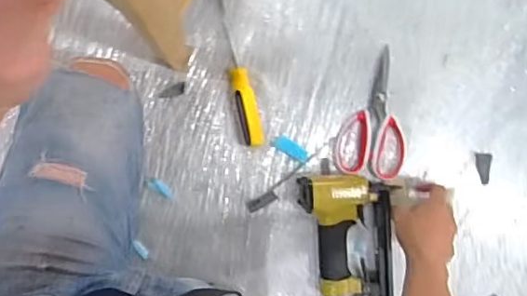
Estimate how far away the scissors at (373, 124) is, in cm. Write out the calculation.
Edges: (386, 45), (357, 174)
Physical size across the view ≈ 19.6 cm
Size in pixels = √((386 − 357)² + (174 − 45)²) = 132 px
Focal length ≈ 530 px
Distance = focal length × physical size / size in pixels = 530 × 19.6 / 132 = 78.7 cm
